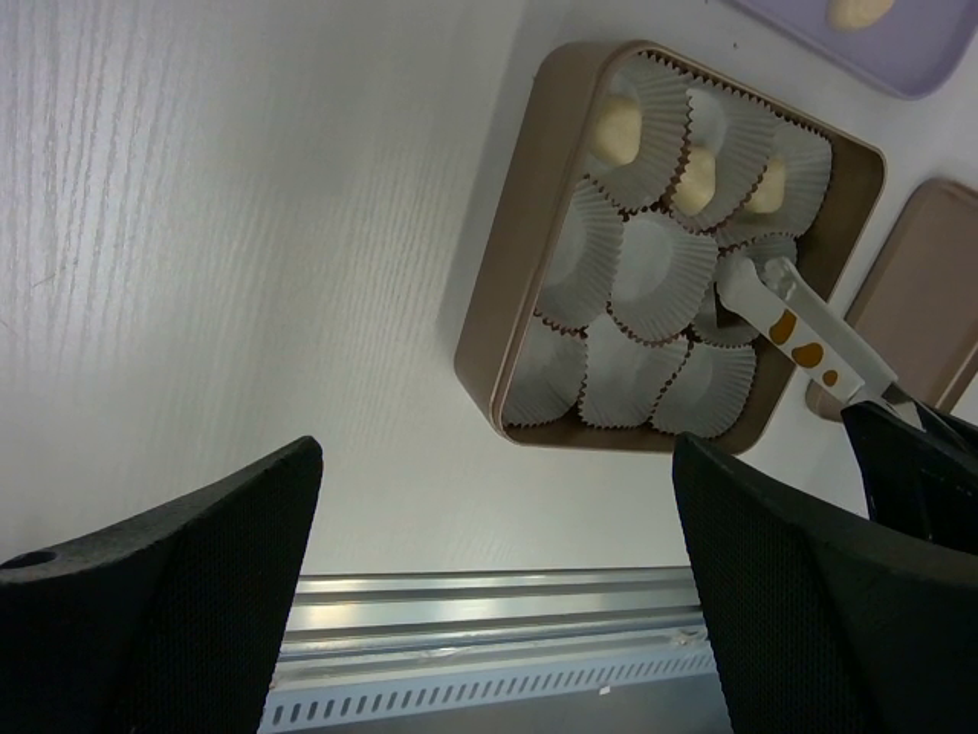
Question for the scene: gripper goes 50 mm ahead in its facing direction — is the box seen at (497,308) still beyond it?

Yes.

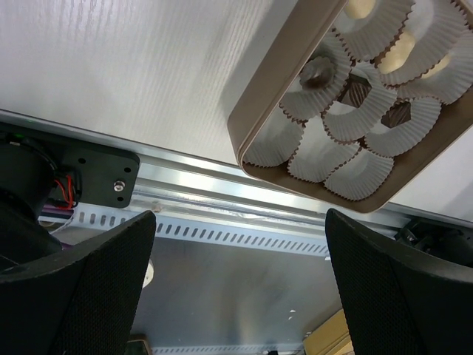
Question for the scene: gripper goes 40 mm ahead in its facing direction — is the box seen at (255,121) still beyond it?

Yes.

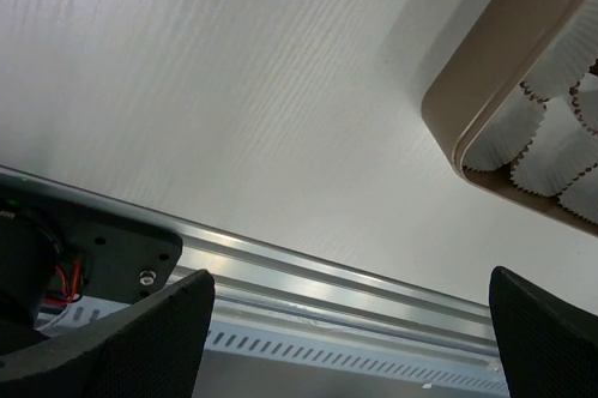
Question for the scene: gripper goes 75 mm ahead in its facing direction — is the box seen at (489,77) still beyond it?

Yes.

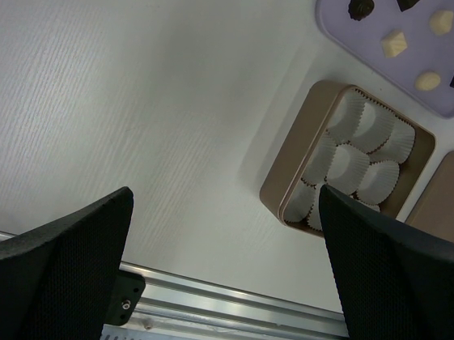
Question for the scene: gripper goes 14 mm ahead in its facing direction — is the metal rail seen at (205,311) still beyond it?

Yes.

